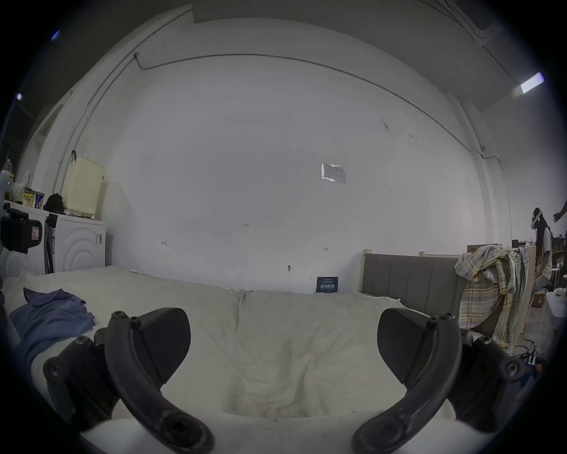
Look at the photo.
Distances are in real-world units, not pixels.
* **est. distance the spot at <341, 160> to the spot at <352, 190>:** 0.28 metres.
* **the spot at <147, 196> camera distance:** 1.08 metres.
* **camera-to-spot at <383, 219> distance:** 1.35 metres.
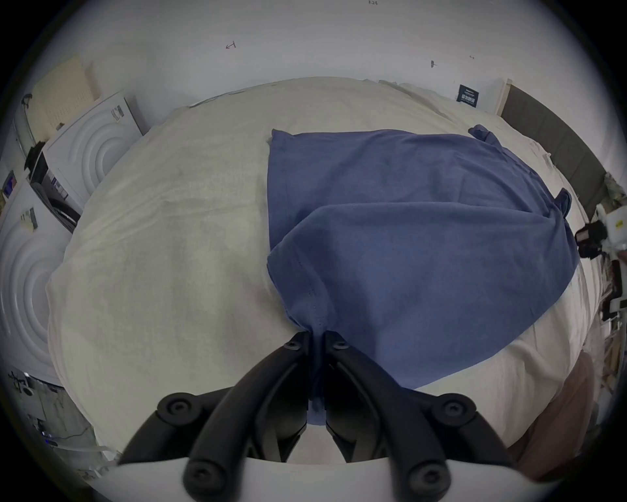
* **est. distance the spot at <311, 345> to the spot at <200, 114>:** 0.68 metres.
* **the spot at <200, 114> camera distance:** 0.41 metres.
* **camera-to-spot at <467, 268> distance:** 0.13 metres.
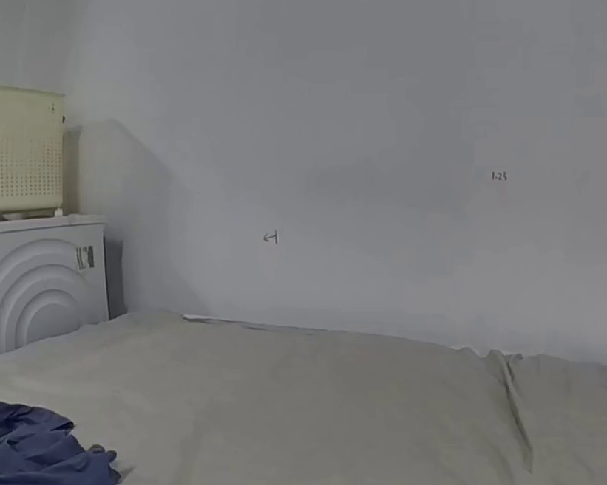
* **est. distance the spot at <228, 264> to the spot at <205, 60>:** 0.70 metres.
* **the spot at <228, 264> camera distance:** 1.33 metres.
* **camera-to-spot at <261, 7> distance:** 1.26 metres.
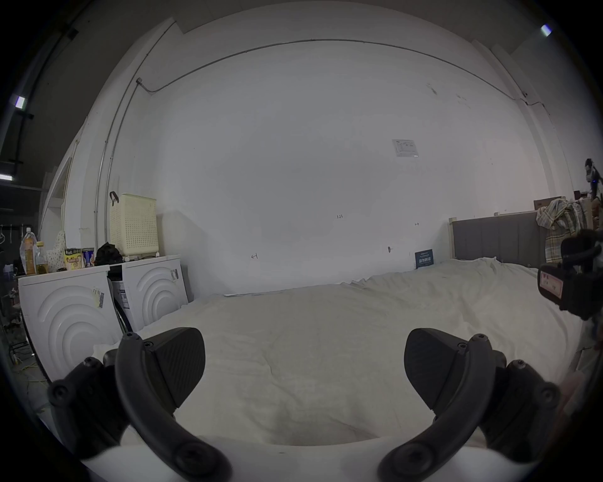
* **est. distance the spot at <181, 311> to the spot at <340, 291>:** 0.92 metres.
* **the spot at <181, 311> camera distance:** 0.82 metres.
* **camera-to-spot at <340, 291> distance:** 0.96 metres.
